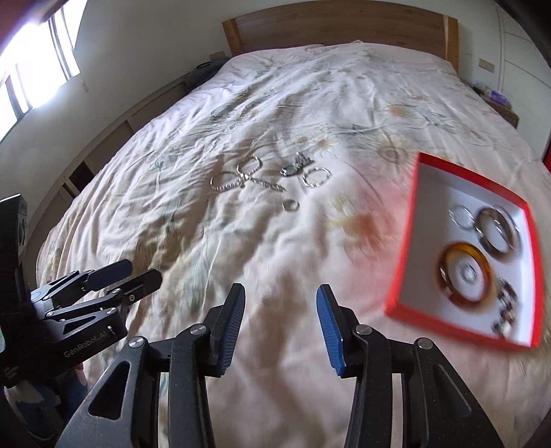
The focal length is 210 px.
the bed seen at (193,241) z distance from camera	27 cm
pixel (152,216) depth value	29 cm
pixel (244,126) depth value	38 cm
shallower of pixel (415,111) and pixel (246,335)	pixel (246,335)
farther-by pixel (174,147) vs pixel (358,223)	19 cm
